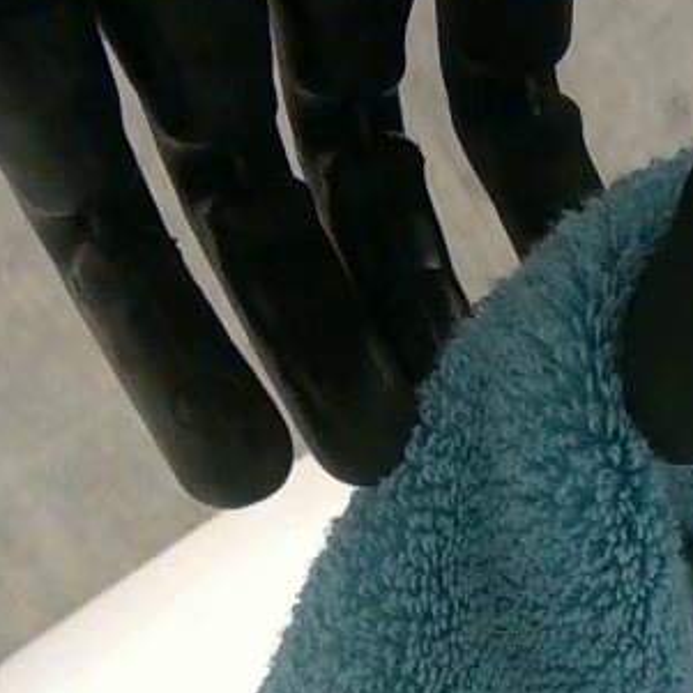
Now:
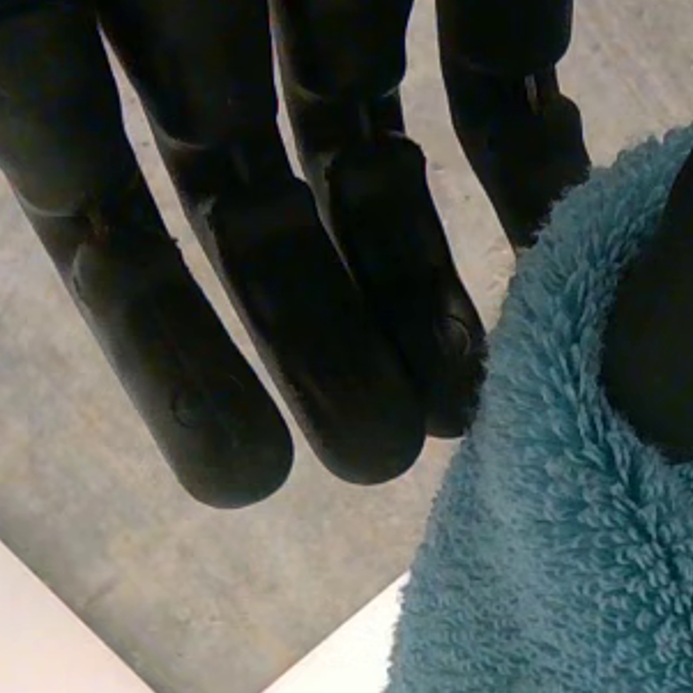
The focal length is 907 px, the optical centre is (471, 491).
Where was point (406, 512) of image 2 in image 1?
[167, 497]
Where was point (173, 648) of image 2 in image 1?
out of view
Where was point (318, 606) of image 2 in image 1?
[75, 577]
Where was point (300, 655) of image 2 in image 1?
[54, 621]
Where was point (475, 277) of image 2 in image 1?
hidden
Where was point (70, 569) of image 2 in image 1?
out of view
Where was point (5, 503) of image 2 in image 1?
out of view
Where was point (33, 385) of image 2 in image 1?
out of view
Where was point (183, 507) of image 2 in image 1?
out of view
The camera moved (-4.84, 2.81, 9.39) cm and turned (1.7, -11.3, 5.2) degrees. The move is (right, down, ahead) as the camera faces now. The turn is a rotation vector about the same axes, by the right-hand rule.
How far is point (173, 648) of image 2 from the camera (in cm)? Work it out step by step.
Match in image 1: out of view, so can't triangulate
Depth by eye: about 67.7 cm
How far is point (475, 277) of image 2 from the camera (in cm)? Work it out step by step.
Match in image 1: hidden, so can't triangulate
Depth by eye: about 65.1 cm
